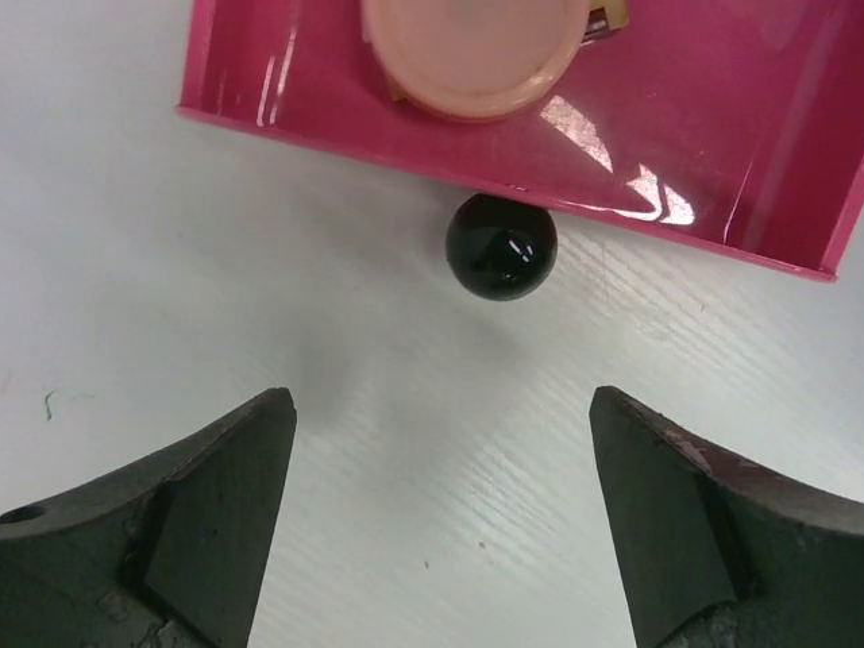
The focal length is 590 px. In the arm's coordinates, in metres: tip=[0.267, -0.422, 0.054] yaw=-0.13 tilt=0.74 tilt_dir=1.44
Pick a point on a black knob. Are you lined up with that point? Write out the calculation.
Black knob: at (501, 230)
Where the gripper would land if it went straight down: (442, 364)
Offset right in the picture: about 0.016 m
Offset up in the picture: about 0.042 m
Picture right, in the arm's axes = (cos(yaw), sin(yaw)) = (cos(-0.13), sin(-0.13)) = (0.992, -0.130)
Picture up, in the arm's axes = (-sin(yaw), cos(yaw)) = (0.130, 0.992)
Move = offset right * picture right + offset up * picture up = 0.016 * (0.992, -0.130) + 0.042 * (0.130, 0.992) = (0.021, 0.040) m
Target = tip + move = (0.267, -0.422) + (0.021, 0.040) = (0.288, -0.382) m
Distance to move = sqrt(0.021^2 + 0.040^2) = 0.045 m
Lined up (within 0.02 m)? 0.045 >= 0.02, so no
